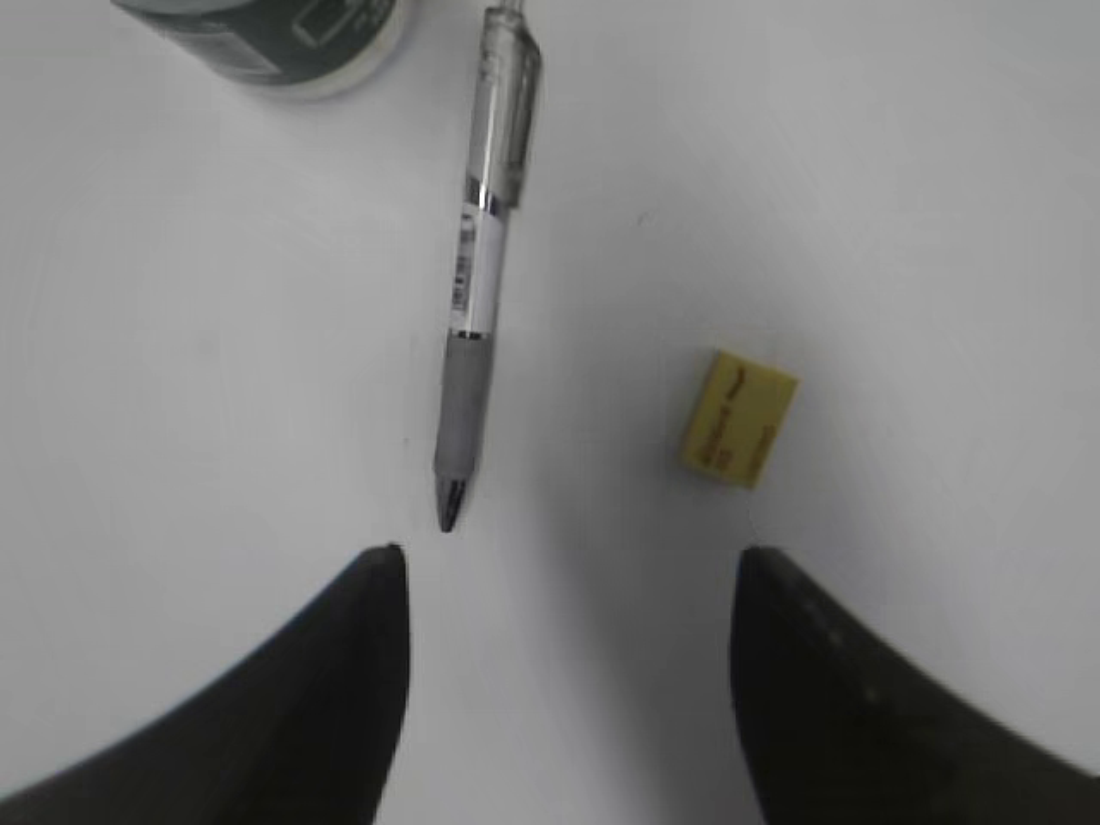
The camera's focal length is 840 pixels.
**Question:** A scanner reads this picture one horizontal line at a time, beginning with the top line. Which of the grey-barrelled pen located at 509,73 or the small yellow eraser located at 746,396 does it reach first?
**Answer:** The grey-barrelled pen.

**Question:** Seen from the camera, in which direction would pushing the grey-barrelled pen located at 509,73 sideways never bring it nearer to the small yellow eraser located at 746,396: left or right?
**Answer:** Left.

**Question:** Coming at the small yellow eraser located at 746,396 from the same side as the grey-barrelled pen located at 509,73: is that the right or left in the camera image?
**Answer:** Left.

